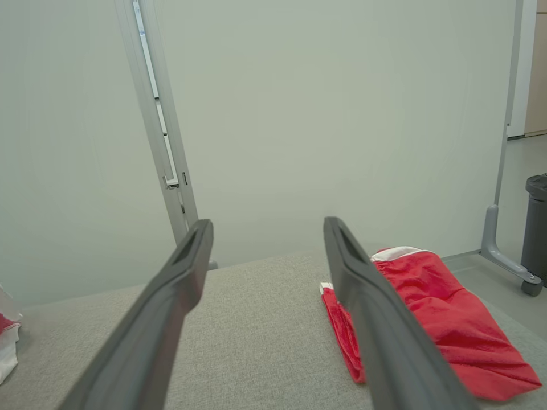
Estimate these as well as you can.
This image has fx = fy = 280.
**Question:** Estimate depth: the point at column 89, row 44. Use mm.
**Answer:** 590 mm from the camera.

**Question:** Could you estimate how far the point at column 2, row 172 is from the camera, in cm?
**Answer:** Close to 61.4 cm.

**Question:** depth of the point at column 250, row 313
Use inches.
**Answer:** Roughly 14.5 in from the viewpoint.

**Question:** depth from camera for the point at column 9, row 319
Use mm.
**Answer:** Its depth is about 327 mm.

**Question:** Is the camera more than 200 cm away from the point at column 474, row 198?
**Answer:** no

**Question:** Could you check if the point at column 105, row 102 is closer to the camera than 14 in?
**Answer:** no

